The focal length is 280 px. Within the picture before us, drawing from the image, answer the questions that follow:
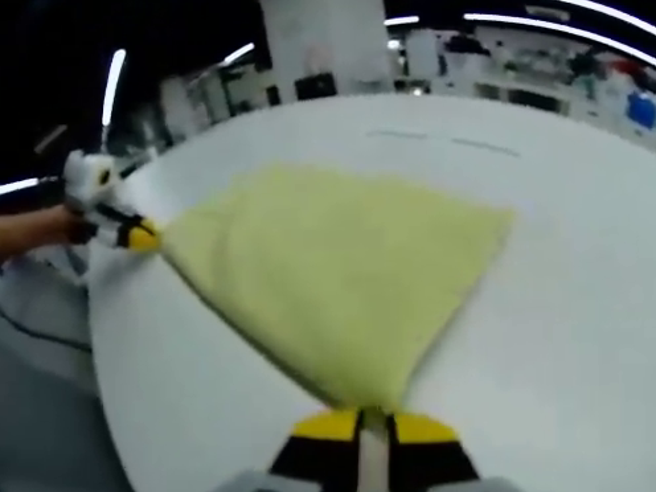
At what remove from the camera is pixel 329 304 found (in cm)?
16.5

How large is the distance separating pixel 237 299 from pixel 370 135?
42.3 cm

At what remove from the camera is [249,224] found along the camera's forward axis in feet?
0.94

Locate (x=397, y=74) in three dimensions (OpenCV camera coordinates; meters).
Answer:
(0.587, -1.671, 2.246)

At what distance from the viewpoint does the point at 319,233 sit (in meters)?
0.23

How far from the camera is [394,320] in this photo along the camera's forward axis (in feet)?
0.48

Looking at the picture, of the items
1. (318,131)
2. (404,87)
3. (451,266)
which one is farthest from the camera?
(404,87)

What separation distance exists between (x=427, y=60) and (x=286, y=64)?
5.037 ft

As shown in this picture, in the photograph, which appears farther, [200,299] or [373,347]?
[200,299]

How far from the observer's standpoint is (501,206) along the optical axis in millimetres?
232

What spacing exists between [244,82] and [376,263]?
6.20 metres

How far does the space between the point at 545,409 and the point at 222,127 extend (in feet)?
5.44

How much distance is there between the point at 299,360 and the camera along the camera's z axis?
0.15 metres

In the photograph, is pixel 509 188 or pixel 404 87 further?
pixel 404 87

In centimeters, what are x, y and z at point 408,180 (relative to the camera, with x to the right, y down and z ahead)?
(9.0, -7.7, 30.6)

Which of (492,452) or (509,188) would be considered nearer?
(492,452)

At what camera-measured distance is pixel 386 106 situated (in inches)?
31.07

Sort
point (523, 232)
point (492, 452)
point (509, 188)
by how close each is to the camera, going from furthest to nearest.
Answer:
point (509, 188) > point (523, 232) > point (492, 452)

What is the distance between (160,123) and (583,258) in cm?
618.4

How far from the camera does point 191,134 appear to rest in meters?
4.96

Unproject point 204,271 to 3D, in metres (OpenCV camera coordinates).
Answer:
(-0.118, 0.021, 0.244)

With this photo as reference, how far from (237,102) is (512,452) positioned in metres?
6.53

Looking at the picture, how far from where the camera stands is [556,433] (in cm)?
7.4
